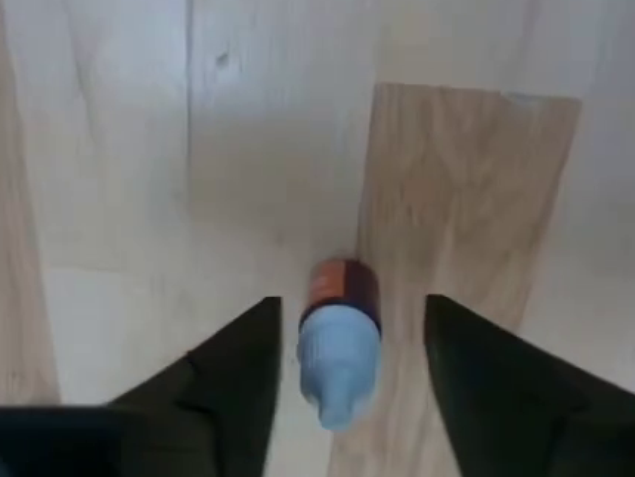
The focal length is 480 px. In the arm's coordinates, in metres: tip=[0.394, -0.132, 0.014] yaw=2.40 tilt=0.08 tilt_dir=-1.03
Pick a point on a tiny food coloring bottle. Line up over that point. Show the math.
Tiny food coloring bottle: at (340, 341)
Going straight down, the gripper lands at: (358, 320)
Offset right in the image: about -0.004 m
Offset up in the image: about 0.004 m
Image right, in the arm's axes = (cos(yaw), sin(yaw)) = (cos(2.40), sin(2.40)) = (-0.737, 0.675)
Image up, in the arm's axes = (-sin(yaw), cos(yaw)) = (-0.675, -0.737)
Move = offset right * image right + offset up * image up = -0.004 * (-0.737, 0.675) + 0.004 * (-0.675, -0.737) = (0.000, -0.006) m
New position = tip + move = (0.394, -0.132) + (0.000, -0.006) = (0.394, -0.138) m
Distance to move = sqrt(0.000^2 + (-0.006)^2) = 0.006 m
Already lined up (within 0.02 m)? 0.006 < 0.02, so yes
